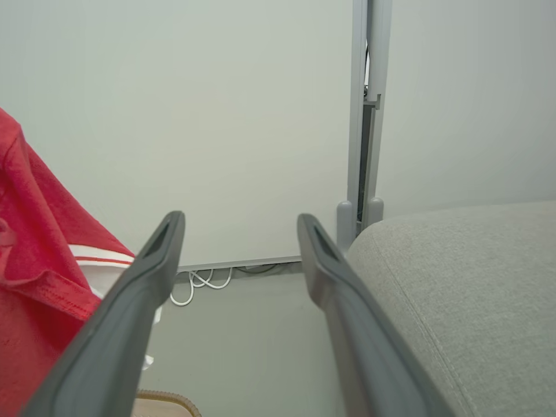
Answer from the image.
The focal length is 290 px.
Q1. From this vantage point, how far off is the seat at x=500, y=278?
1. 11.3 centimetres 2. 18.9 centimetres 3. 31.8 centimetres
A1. 3

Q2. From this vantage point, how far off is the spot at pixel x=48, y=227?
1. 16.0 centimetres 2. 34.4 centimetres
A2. 1

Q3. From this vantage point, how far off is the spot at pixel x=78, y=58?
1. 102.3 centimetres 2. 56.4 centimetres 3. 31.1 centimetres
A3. 2

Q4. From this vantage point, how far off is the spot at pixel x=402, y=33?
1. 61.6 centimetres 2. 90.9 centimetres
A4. 1

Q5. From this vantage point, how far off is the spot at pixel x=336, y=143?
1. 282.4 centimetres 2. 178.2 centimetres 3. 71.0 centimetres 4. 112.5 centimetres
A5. 3

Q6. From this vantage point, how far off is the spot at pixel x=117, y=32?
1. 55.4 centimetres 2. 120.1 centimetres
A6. 1

